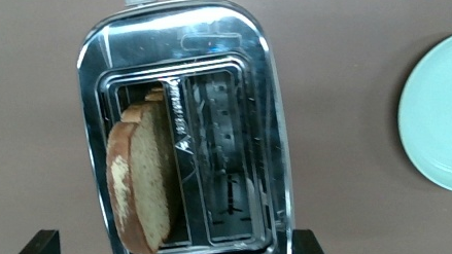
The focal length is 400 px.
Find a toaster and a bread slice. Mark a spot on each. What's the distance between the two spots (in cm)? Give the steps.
Toaster: pixel (200, 48), depth: about 29.2 cm
Bread slice: pixel (142, 176), depth: about 28.4 cm
Difference in the image plane: about 10.0 cm
Depth difference = 29.2 - 28.4 = 0.8 cm
Straight-line distance = sqrt(difference in the image plane^2 + depth difference^2) = sqrt(10.0^2 + 0.8^2) = 10.0 cm
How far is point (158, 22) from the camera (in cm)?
29.2
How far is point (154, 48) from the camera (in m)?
0.294
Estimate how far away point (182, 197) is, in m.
0.314
